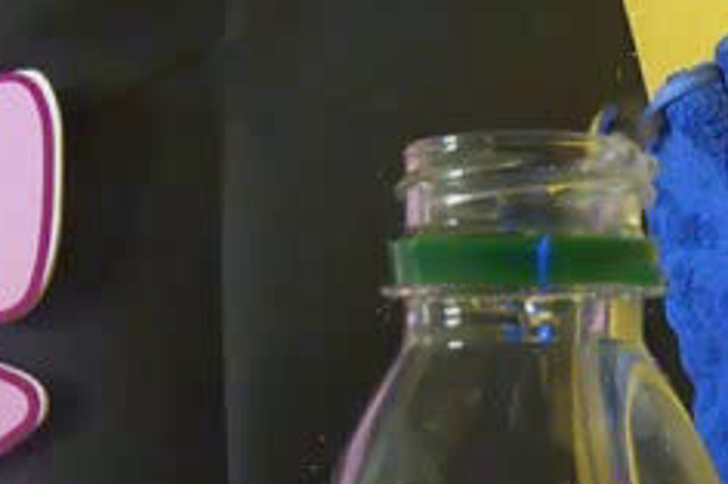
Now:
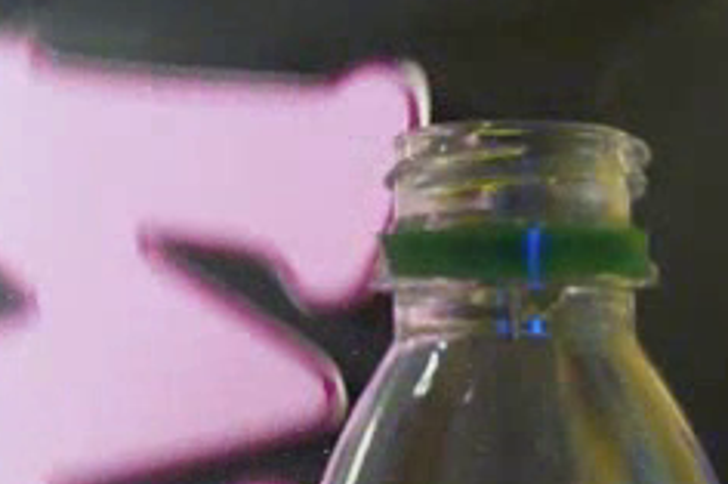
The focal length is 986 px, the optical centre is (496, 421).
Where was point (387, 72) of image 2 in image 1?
[9, 82]
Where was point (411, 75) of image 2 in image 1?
[33, 78]
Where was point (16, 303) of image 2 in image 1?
out of view
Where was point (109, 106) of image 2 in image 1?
out of view
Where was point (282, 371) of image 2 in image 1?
out of view
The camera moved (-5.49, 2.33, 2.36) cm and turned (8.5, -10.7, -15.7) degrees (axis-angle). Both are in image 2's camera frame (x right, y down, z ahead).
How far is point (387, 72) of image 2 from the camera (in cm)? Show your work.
Match in image 1: (9, 82)
Lens distortion: too large to triangulate
Depth: about 45.9 cm
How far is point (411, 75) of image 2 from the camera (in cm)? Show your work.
Match in image 1: (33, 78)
Lens distortion: too large to triangulate
Depth: about 46.5 cm
